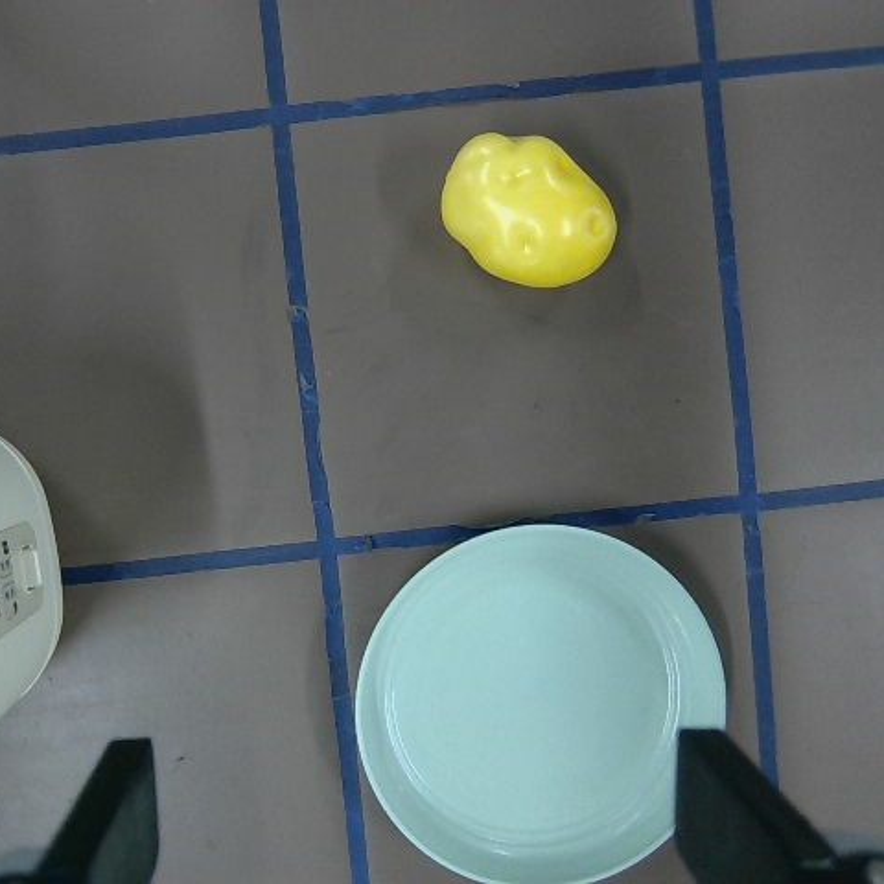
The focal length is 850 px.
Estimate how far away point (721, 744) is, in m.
0.139
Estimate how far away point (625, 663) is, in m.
0.479
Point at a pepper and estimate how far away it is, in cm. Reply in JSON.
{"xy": [529, 212], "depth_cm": 42.7}
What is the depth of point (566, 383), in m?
0.478
